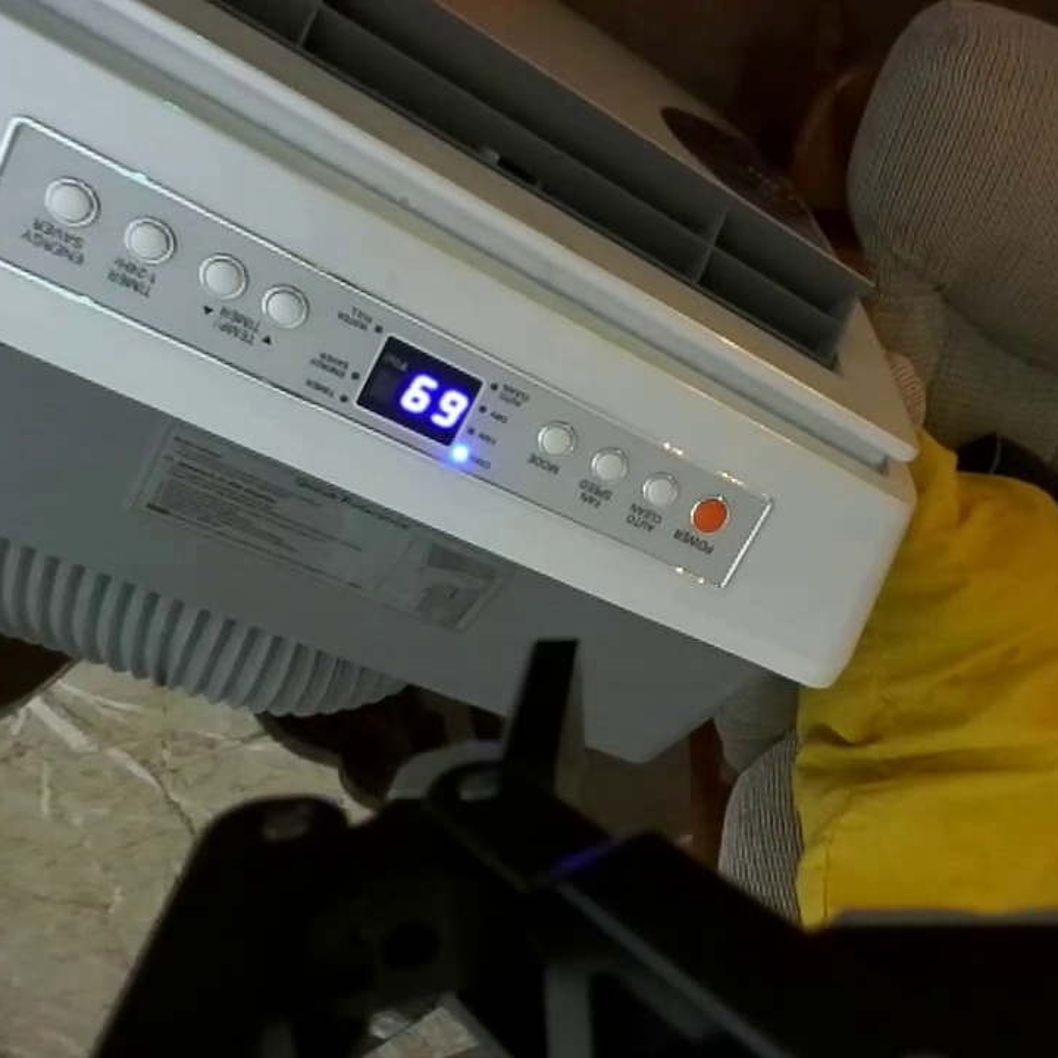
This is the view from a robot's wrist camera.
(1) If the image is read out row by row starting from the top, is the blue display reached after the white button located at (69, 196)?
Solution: Yes
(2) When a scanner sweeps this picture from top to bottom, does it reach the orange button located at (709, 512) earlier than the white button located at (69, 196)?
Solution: No
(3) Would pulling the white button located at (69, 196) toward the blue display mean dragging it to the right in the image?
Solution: Yes
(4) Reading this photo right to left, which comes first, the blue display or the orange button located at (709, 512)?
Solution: The orange button
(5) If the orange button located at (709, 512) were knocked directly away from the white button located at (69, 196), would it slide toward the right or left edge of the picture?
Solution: Right
